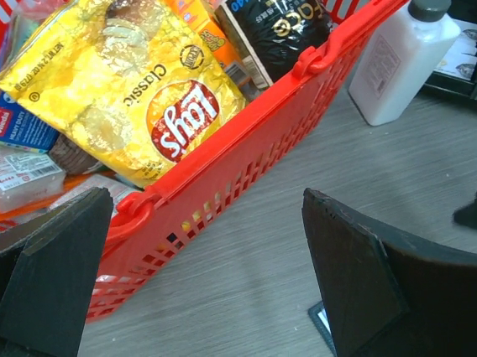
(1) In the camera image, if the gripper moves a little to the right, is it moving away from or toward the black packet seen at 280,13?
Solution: Toward
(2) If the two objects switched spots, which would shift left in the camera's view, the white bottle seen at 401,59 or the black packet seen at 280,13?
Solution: The white bottle
